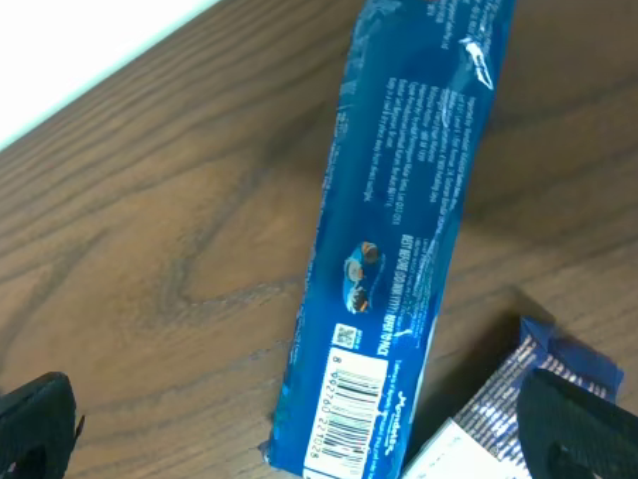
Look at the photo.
Input: Say the depth of the spot at pixel column 240, row 166. Report lengths in mm.
Output: 186 millimeters
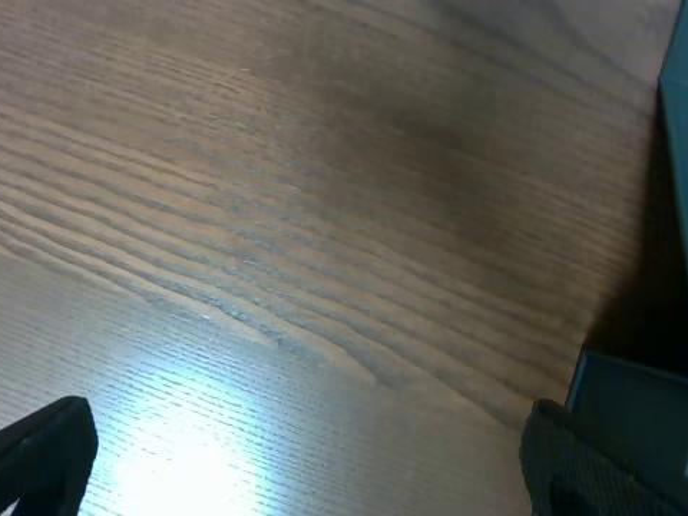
Input: Say the depth of the spot at pixel column 191, row 30. Report lengths in mm.
Output: 261 millimeters
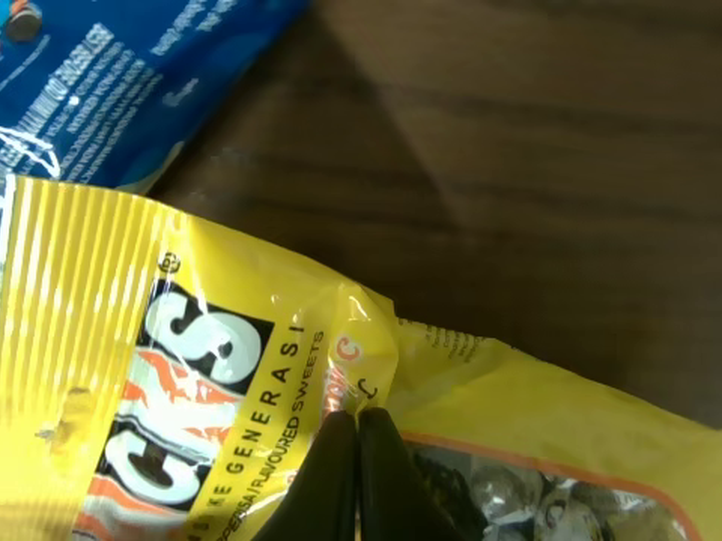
Input: Say the depth of the spot at pixel column 596, row 129. Report lengths in mm.
Output: 104 millimeters
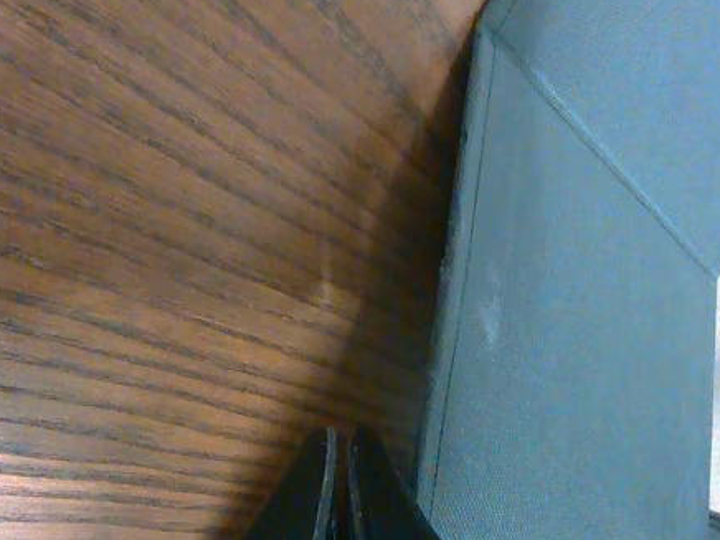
Input: Say the depth of the spot at pixel column 322, row 316. Report lengths in mm.
Output: 121 millimeters
